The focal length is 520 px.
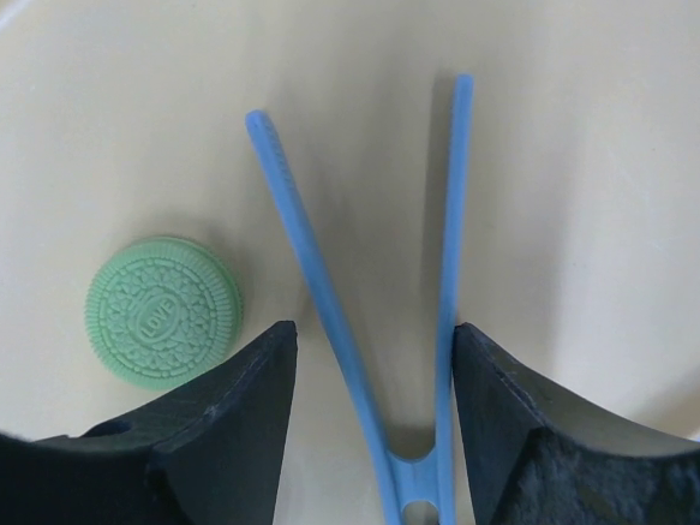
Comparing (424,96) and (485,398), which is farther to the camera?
(424,96)

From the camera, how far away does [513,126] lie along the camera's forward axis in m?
0.143

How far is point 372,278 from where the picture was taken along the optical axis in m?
0.150

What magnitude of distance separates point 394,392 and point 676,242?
0.090 m

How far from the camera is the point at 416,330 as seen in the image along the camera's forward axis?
0.150 meters

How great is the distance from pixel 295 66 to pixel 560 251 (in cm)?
9.1

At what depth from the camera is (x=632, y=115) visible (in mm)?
139

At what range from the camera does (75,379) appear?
0.531ft

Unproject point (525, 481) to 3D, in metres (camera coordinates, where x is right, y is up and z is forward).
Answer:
(0.026, -0.033, 0.075)

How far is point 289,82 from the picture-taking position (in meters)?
0.149

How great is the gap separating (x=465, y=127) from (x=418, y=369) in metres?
0.070

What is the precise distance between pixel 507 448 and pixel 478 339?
0.044m

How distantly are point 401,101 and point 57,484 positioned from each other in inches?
4.94

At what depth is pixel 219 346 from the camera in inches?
5.82

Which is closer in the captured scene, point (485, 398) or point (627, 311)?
point (485, 398)

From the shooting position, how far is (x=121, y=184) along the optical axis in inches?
6.13

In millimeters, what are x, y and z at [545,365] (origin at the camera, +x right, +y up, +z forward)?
(57, -30, 147)

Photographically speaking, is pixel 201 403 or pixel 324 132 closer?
pixel 201 403

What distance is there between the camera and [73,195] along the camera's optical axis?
15.7 cm

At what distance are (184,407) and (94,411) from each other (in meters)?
0.095

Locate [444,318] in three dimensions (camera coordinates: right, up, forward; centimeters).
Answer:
(2.7, -1.6, 14.8)
